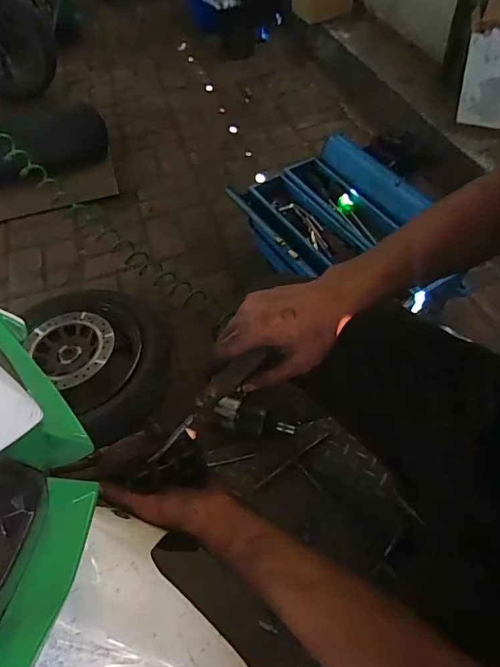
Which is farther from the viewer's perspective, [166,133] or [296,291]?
[166,133]

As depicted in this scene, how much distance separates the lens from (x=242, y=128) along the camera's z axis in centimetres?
166.0

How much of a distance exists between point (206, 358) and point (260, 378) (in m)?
0.63

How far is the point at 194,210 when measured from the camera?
4.731ft

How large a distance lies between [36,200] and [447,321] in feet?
4.62

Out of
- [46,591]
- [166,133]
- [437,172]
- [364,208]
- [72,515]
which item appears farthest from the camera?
[166,133]

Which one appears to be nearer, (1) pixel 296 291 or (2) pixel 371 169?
(1) pixel 296 291

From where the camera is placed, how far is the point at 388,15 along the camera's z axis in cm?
157.1

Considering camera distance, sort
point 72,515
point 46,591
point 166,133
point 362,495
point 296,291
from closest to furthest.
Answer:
1. point 46,591
2. point 72,515
3. point 296,291
4. point 362,495
5. point 166,133

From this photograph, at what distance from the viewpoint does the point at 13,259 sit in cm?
136.6

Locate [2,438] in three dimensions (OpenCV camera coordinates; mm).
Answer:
(-128, 55, 224)

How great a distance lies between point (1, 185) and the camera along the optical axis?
5.078 ft

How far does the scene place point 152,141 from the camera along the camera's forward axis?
5.358 feet

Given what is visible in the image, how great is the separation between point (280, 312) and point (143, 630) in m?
0.30

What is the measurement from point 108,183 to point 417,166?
1.03 metres

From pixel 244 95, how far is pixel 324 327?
1.75m

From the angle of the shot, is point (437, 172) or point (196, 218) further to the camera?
point (196, 218)

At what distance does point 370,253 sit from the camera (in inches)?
18.62

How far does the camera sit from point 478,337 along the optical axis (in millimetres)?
989

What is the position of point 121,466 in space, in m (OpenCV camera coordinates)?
(-0.140, 0.146, 0.470)

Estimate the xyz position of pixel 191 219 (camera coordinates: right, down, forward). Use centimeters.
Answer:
(-18.7, -36.4, 143.4)

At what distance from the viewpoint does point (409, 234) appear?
0.46 meters

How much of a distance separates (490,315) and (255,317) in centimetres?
79.7
